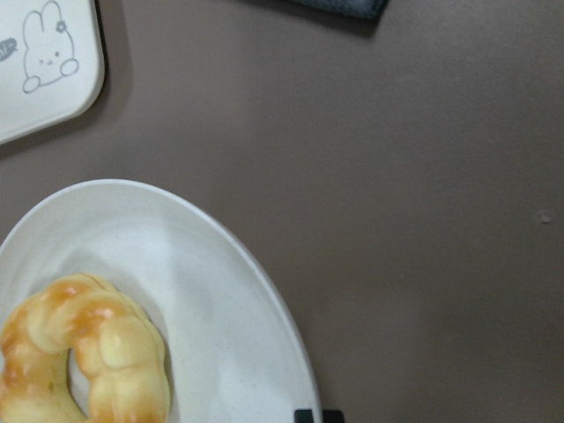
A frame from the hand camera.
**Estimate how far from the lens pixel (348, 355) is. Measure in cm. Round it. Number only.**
23

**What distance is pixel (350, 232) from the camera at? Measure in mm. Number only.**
235

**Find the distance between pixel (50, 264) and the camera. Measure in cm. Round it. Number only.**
22

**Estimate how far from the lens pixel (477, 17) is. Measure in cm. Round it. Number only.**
21

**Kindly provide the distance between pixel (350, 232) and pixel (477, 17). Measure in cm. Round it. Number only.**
13

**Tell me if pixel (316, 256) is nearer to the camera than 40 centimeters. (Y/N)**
Y.

